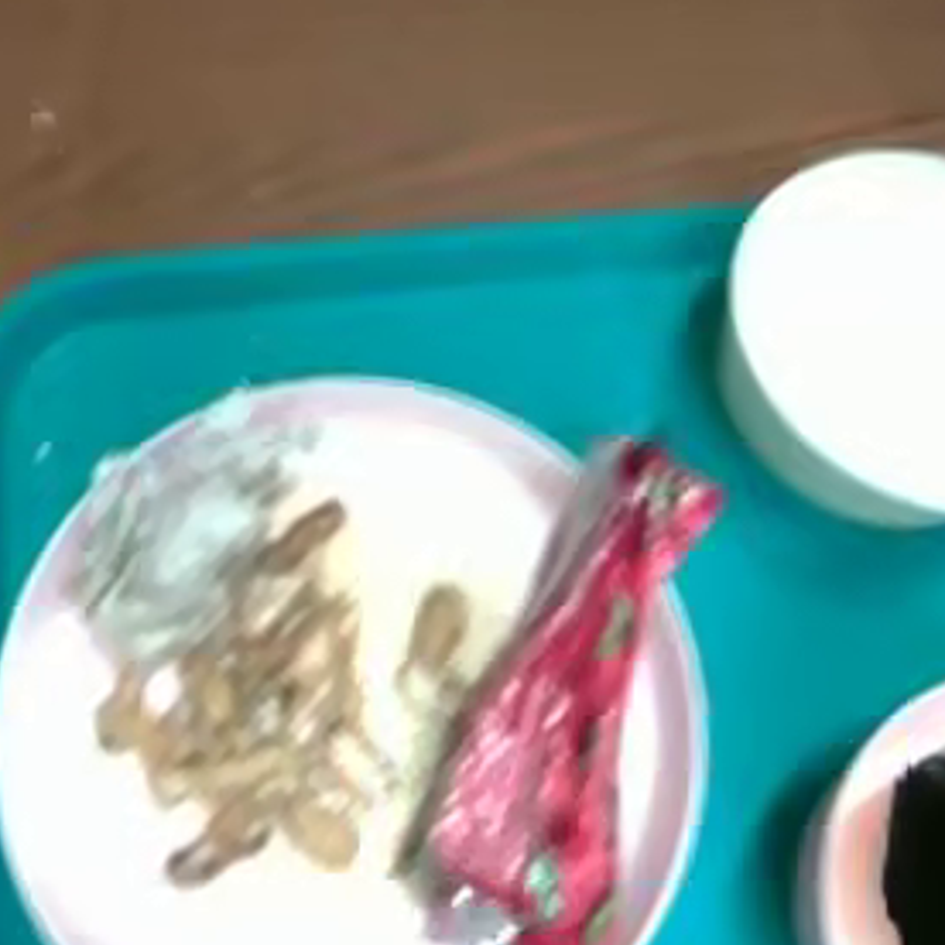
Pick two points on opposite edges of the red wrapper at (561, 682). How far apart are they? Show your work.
True span ≈ 12.6 cm
Opposite edges: (508, 918), (617, 441)
Span in the image = √((617 - 508)² + (918 - 441)²) = 489 px
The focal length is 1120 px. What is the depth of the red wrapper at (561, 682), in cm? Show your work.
Distance = focal length × true span / span in the image = 1120 × 12.6 / 489 = 28.9 cm
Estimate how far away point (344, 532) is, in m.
0.320
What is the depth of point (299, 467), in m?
0.328
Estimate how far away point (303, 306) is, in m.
0.364
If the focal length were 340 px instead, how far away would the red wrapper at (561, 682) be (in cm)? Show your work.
Distance = focal length × true span / span in the image = 340 × 12.6 / 489 = 8.8 cm
